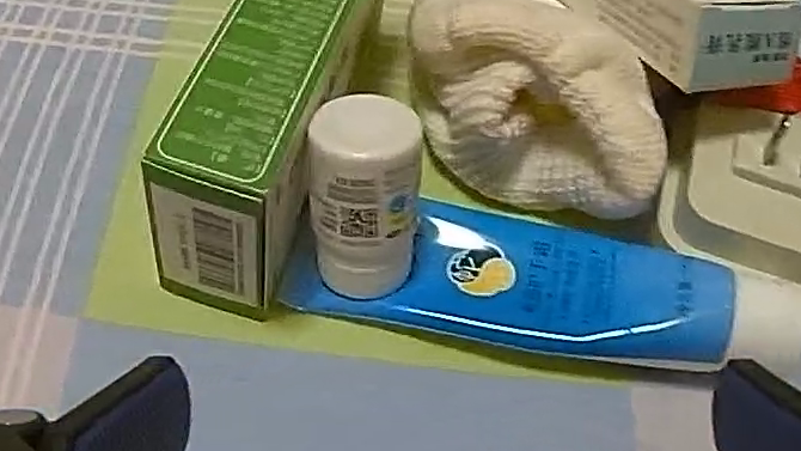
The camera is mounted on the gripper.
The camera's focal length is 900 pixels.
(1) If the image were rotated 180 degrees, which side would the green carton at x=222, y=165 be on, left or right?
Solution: right
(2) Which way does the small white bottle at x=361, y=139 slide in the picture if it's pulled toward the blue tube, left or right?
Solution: right
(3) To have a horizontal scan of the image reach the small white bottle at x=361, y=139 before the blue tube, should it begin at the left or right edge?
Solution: left
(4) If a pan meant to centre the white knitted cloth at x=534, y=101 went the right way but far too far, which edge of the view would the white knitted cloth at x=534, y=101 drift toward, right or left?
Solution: left
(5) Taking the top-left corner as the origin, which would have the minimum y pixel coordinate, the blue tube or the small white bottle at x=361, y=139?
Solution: the small white bottle
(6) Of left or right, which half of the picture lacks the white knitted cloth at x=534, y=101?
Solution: left
